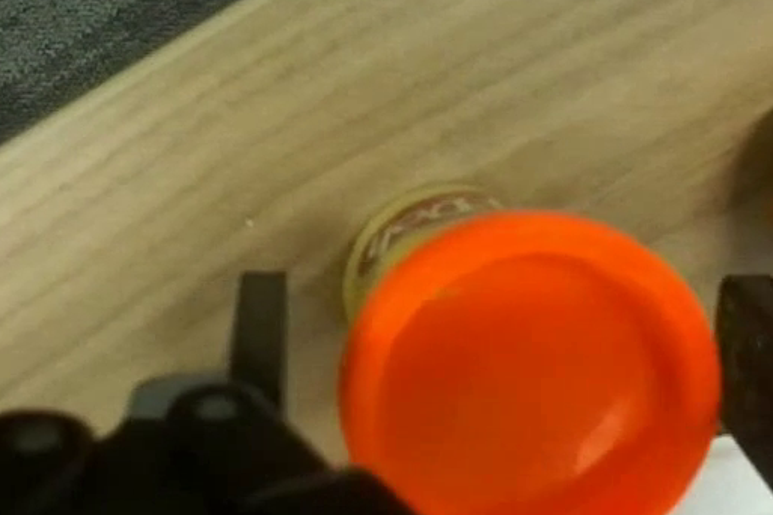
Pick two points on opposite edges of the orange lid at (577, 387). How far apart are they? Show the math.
Physical size ≈ 5.1 cm
Edge pixels: (341, 371), (718, 398)
Size in the image = √((718 - 341)² + (398 - 371)²) = 378 px
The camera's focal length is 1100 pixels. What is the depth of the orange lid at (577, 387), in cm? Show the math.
Depth = focal length · physical size / size in the image = 1100 · 5.1 / 378 = 14.8 cm
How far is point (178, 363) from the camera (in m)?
0.197
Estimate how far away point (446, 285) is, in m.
0.143
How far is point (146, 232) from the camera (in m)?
0.192
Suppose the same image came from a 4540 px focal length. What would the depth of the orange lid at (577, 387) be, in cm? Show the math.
Depth = focal length · physical size / size in the image = 4540 · 5.1 / 378 = 61.3 cm
